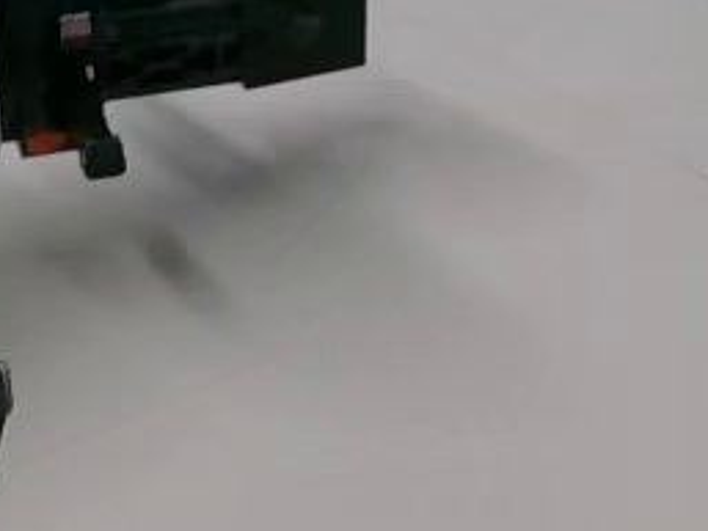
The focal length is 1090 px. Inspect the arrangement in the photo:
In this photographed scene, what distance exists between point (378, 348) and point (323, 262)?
4.2cm

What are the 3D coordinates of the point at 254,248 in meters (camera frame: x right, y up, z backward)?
(-0.033, 0.005, -0.357)

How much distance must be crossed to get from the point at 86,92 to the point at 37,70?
0.016 m

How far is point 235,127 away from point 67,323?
0.109 m

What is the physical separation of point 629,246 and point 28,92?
7.30 inches

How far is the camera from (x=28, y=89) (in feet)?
1.020

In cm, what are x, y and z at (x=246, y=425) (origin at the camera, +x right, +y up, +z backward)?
(-3.1, -4.5, -30.2)

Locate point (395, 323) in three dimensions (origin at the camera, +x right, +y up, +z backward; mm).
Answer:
(11, -17, -326)

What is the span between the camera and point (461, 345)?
12.47 inches

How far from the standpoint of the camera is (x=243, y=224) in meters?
0.367

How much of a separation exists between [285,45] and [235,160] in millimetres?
64

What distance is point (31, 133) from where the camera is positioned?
321mm

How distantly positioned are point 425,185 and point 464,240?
3.1 centimetres

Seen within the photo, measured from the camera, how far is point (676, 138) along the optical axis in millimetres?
376

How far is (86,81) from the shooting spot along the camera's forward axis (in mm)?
316

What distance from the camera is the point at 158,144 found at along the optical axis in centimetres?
40.6

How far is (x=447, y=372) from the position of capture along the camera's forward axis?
310 mm

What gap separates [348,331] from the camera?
326 millimetres
